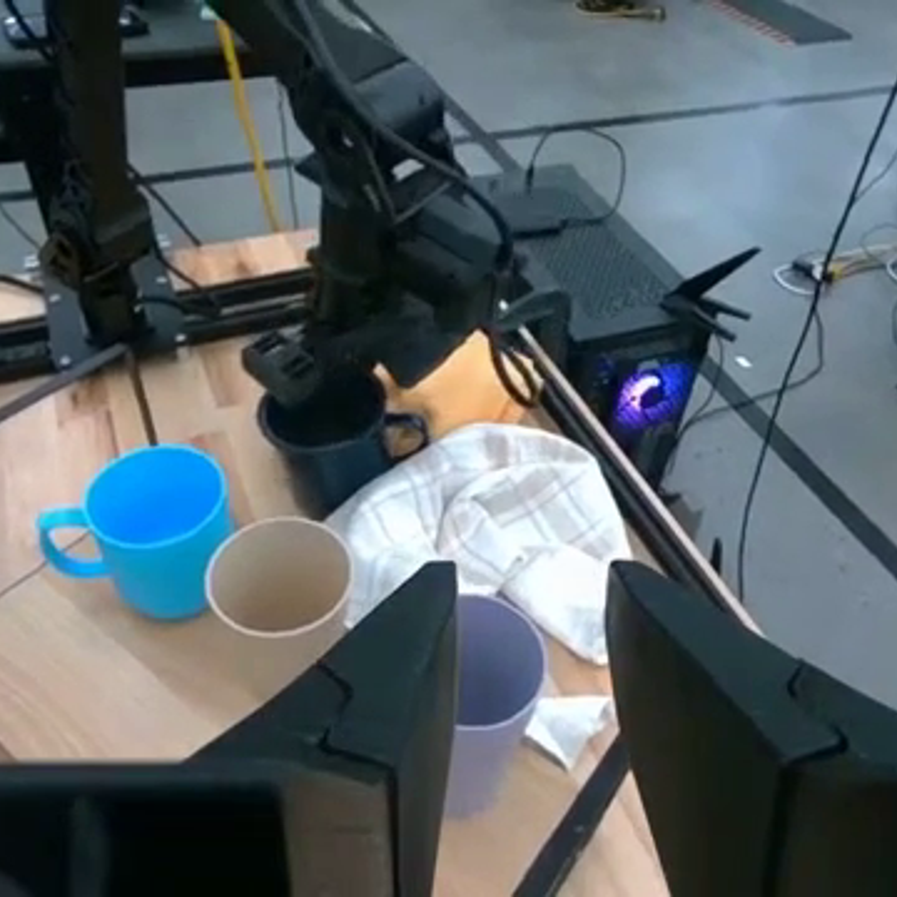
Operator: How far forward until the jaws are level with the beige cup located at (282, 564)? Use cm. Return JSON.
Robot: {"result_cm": 34.2}
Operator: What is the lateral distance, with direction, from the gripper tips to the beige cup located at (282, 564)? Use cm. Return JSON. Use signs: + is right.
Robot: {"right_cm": -12.3}
